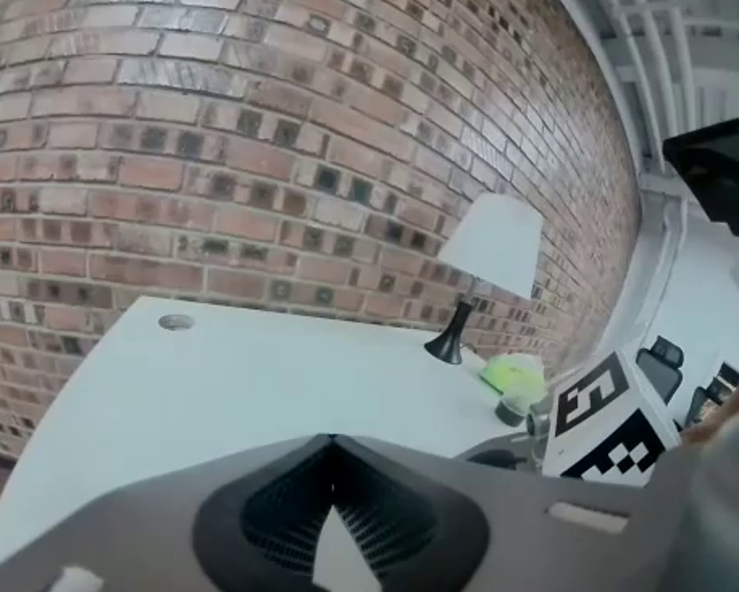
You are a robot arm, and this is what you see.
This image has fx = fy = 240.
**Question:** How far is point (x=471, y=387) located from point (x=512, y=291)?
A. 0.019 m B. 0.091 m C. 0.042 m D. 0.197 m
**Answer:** D

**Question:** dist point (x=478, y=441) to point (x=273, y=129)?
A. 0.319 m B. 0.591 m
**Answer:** B

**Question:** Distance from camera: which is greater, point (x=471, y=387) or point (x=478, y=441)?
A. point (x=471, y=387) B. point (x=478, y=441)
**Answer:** A

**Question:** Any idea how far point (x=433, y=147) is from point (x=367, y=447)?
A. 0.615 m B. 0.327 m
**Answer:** A

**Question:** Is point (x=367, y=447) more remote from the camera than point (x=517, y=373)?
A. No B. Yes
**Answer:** A

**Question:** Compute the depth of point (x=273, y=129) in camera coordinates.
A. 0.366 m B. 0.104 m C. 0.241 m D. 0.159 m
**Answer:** A

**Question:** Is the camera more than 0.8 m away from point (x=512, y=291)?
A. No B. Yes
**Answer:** A

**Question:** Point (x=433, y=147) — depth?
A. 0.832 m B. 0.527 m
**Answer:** B

